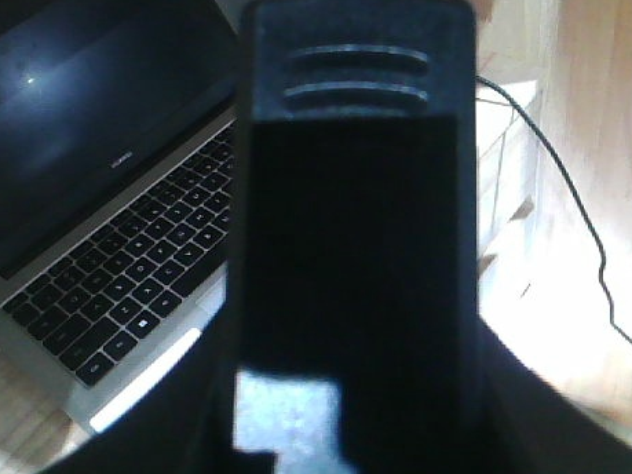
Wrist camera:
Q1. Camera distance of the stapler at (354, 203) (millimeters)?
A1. 93mm

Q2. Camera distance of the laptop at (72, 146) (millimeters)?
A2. 546mm

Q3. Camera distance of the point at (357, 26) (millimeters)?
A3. 95mm

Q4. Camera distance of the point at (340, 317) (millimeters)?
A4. 91mm

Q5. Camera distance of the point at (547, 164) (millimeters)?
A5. 727mm

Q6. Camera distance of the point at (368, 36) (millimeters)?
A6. 95mm

